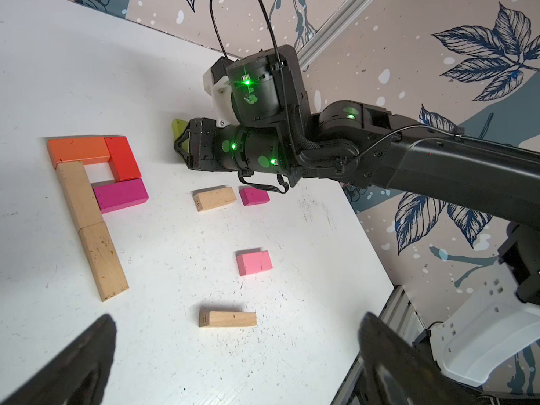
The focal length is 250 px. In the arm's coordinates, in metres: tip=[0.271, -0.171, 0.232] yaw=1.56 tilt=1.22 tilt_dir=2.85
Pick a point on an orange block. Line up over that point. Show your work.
Orange block: at (87, 149)
Going straight down, the gripper lands at: (96, 361)
Error right in the image ≈ -0.079 m
Error up in the image ≈ 0.197 m
Image right, in the arm's axes = (cos(yaw), sin(yaw)) = (cos(1.56), sin(1.56)) = (0.011, 1.000)
Image up, in the arm's axes = (-sin(yaw), cos(yaw)) = (-1.000, 0.011)
Move = error right × image right + error up × image up = -0.079 × (0.011, 1.000) + 0.197 × (-1.000, 0.011) = (-0.198, -0.077) m
Target = tip + move = (0.271, -0.171) + (-0.198, -0.077) = (0.073, -0.248) m
Distance to move = √((-0.198)² + (-0.077)²) = 0.212 m
Lined up to begin with (within 0.02 m)? 0.212 ≥ 0.02, so no
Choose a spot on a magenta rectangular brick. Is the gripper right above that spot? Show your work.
Magenta rectangular brick: at (118, 195)
Going straight down, the gripper lands at: (96, 361)
Error right in the image ≈ -0.030 m (as if seen from straight overhead; perspective puts the point's pixel right of the landing spot)
Error up in the image ≈ 0.156 m
Image right, in the arm's axes = (cos(yaw), sin(yaw)) = (cos(1.56), sin(1.56)) = (0.011, 1.000)
Image up, in the arm's axes = (-sin(yaw), cos(yaw)) = (-1.000, 0.011)
Move = error right × image right + error up × image up = -0.030 × (0.011, 1.000) + 0.156 × (-1.000, 0.011) = (-0.156, -0.028) m
Target = tip + move = (0.271, -0.171) + (-0.156, -0.028) = (0.115, -0.199) m
Distance to move = √((-0.156)² + (-0.028)²) = 0.158 m
Lined up (within 0.02 m)? 0.158 ≥ 0.02, so no
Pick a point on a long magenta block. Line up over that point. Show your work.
Long magenta block: at (253, 196)
Going straight down, the gripper lands at: (96, 361)
Error right in the image ≈ 0.188 m
Error up in the image ≈ 0.242 m
Image right, in the arm's axes = (cos(yaw), sin(yaw)) = (cos(1.56), sin(1.56)) = (0.011, 1.000)
Image up, in the arm's axes = (-sin(yaw), cos(yaw)) = (-1.000, 0.011)
Move = error right × image right + error up × image up = 0.188 × (0.011, 1.000) + 0.242 × (-1.000, 0.011) = (-0.240, 0.191) m
Target = tip + move = (0.271, -0.171) + (-0.240, 0.191) = (0.031, 0.020) m
Distance to move = √((-0.240)² + 0.191²) = 0.307 m
Lined up to begin with (within 0.02 m)? 0.307 ≥ 0.02, so no
